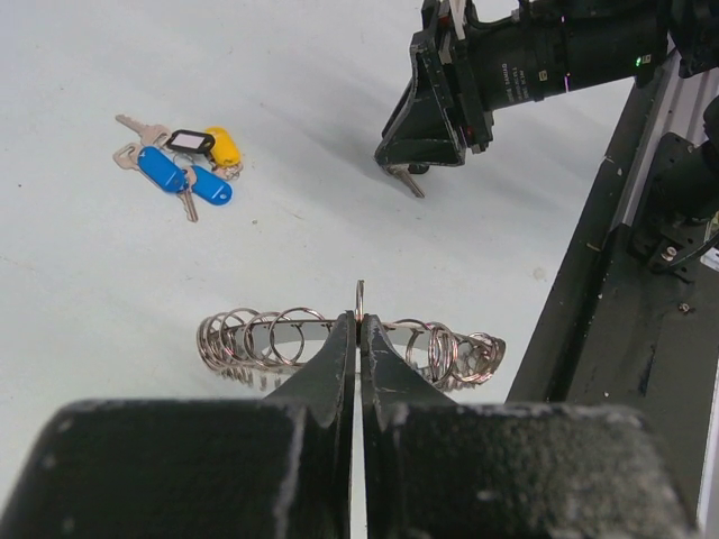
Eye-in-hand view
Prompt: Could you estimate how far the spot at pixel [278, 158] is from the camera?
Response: 399 millimeters

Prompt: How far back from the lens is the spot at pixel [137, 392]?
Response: 292 millimeters

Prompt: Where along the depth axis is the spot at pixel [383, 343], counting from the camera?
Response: 117 millimeters

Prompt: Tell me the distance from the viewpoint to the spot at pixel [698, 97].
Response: 572 millimeters

